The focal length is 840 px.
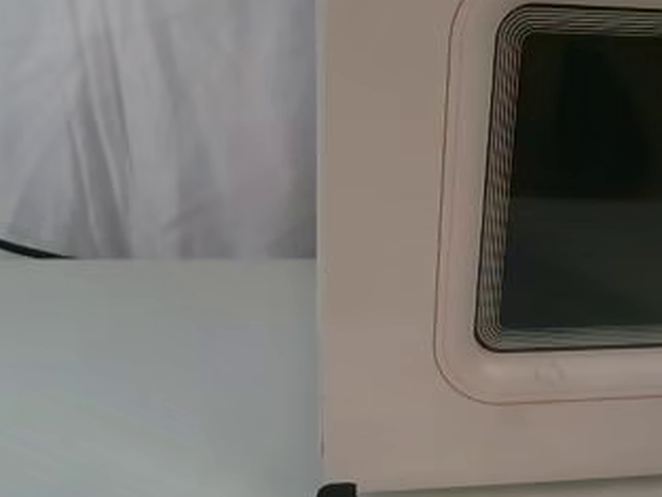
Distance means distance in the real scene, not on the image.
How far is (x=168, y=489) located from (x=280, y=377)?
0.089m

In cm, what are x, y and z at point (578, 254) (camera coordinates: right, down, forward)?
(8.7, 0.2, 28.7)

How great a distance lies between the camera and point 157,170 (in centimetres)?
61.1

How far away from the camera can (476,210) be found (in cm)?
27.5

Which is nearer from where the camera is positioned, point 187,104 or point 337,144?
point 337,144

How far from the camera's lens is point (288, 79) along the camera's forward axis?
0.584 m

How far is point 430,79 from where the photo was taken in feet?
0.829

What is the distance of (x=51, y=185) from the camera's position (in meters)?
0.615

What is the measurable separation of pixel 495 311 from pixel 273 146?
0.338m

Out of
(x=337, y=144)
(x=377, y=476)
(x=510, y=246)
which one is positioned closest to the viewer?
(x=337, y=144)

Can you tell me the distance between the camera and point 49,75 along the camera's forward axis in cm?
58.5

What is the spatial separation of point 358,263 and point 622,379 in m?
0.112

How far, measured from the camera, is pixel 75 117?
0.596 meters

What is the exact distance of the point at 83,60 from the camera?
581mm

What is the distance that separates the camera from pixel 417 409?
305 mm

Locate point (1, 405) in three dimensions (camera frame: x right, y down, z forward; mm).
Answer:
(-147, 70, 410)

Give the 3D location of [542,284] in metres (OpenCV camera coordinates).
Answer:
(0.075, 0.013, 0.292)

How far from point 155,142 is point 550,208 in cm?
38.1

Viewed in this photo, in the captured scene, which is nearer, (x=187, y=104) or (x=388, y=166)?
(x=388, y=166)

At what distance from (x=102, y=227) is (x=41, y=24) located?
0.469 ft

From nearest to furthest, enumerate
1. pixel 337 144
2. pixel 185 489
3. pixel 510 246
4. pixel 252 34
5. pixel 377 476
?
pixel 337 144 → pixel 510 246 → pixel 377 476 → pixel 185 489 → pixel 252 34

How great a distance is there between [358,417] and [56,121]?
1.243ft

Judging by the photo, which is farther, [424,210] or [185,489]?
[185,489]
